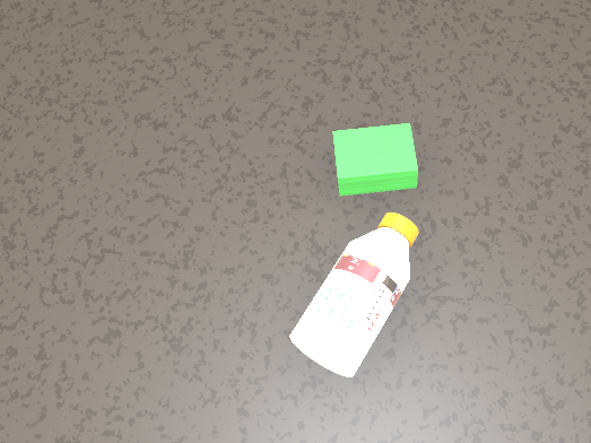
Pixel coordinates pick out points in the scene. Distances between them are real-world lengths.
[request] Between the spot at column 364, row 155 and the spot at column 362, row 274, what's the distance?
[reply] 4.7 inches
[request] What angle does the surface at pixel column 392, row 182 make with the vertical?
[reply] 0 degrees
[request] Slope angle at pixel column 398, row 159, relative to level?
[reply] 0 degrees
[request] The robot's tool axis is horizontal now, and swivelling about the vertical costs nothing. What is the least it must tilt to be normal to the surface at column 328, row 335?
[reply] 85 degrees
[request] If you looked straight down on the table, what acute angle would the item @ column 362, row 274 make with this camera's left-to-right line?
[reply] 58 degrees
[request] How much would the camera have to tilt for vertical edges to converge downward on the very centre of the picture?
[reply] 28 degrees
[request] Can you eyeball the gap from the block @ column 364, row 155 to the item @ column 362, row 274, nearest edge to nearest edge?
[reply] 1.5 inches
